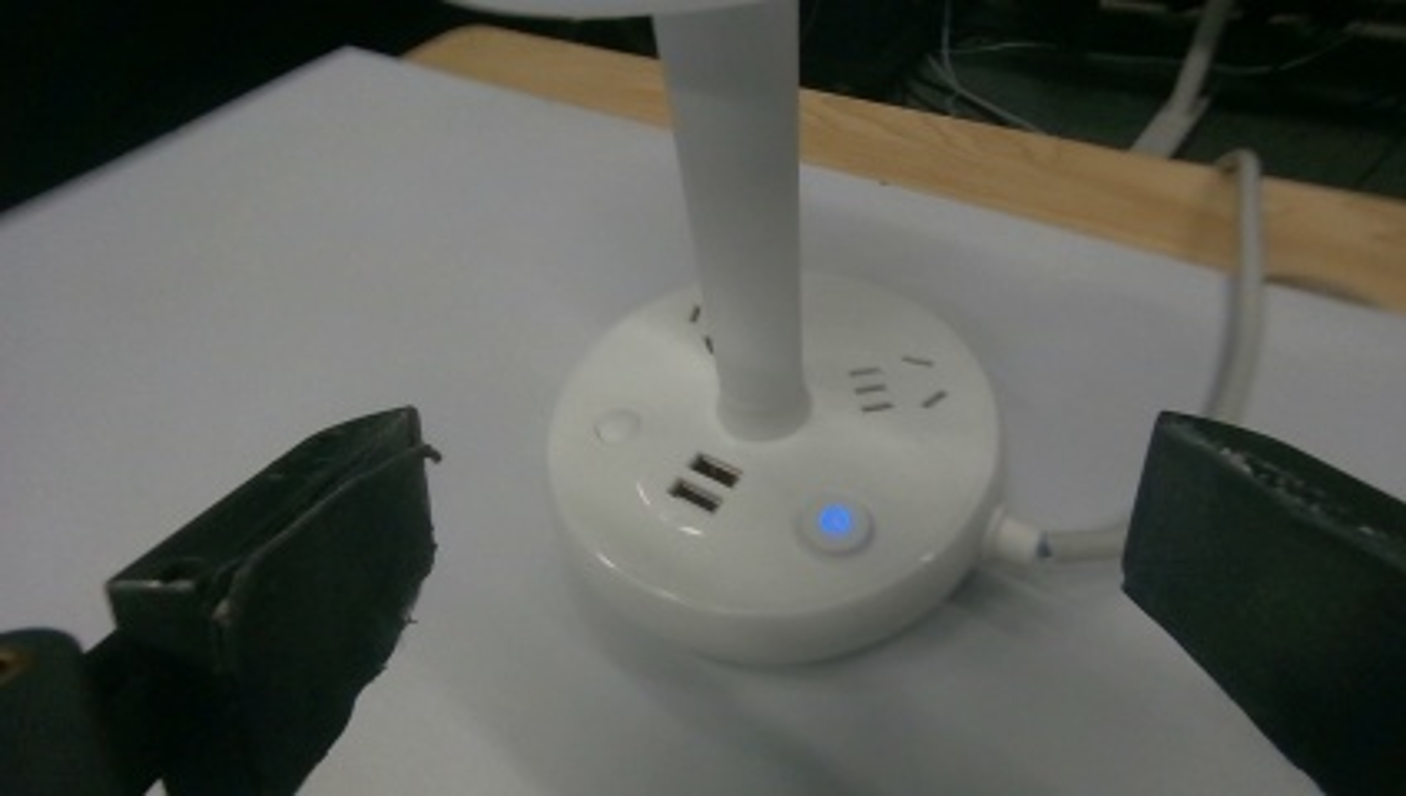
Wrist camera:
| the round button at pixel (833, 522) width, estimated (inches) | 0.6 |
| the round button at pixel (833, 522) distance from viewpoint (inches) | 6.3 |
